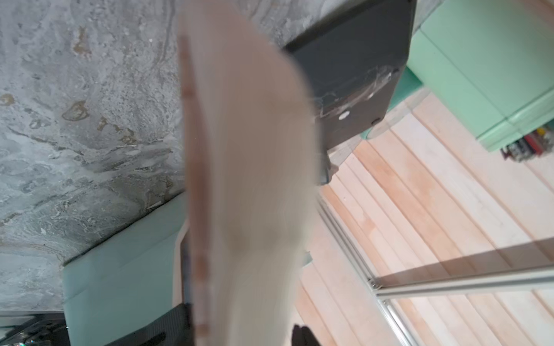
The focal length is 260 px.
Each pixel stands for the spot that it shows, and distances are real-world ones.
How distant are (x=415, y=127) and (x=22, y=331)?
77.6 centimetres

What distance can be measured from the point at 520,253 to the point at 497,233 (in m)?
0.04

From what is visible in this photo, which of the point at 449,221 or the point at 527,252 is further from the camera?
the point at 449,221

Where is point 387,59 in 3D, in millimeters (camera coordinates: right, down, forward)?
(90, -88, 237)

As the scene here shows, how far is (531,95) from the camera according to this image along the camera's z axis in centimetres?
28.5

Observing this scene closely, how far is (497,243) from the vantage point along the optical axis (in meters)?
0.55

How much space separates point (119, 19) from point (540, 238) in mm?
661

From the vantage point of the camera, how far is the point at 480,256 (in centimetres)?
59.0

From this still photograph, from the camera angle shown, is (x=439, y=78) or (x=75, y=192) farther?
(x=439, y=78)

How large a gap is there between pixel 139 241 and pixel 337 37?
273 millimetres

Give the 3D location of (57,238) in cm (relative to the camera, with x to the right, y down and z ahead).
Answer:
(-21.7, 6.1, 22.8)

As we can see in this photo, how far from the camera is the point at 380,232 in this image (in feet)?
2.62

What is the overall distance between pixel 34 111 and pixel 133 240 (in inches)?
7.35

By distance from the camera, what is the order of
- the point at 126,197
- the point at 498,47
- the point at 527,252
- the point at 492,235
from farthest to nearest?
the point at 492,235, the point at 527,252, the point at 498,47, the point at 126,197

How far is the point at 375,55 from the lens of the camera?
23.1cm

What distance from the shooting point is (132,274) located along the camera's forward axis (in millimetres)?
263

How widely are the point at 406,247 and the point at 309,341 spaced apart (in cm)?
75.6

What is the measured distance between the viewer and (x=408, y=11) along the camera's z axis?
0.22 metres

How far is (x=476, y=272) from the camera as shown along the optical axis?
60.9 centimetres

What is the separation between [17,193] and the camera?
159 mm

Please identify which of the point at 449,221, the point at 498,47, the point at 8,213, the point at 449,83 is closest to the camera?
the point at 8,213

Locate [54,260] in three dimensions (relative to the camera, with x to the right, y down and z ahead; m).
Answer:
(-0.247, 0.091, 0.253)
